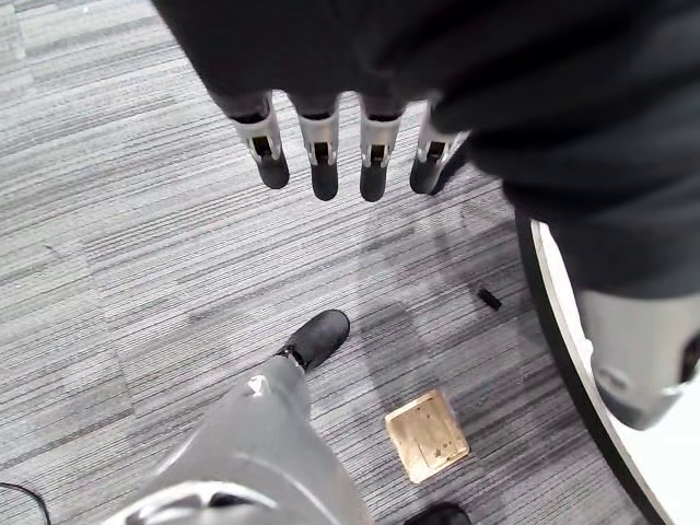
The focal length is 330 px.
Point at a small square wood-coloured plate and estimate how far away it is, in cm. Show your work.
Position in the image: (423, 431)
Endpoints: (409, 403), (442, 469)
Size in pixels = sqrt((442 - 409)**2 + (469 - 403)**2) = 74 px
Physical size ~ 11.2 cm
Depth = focal length * physical size / size in pixels = 330 * 11.2 / 74 = 49.9 cm
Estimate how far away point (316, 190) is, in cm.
18.1
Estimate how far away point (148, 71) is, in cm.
61.7
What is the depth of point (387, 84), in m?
0.065
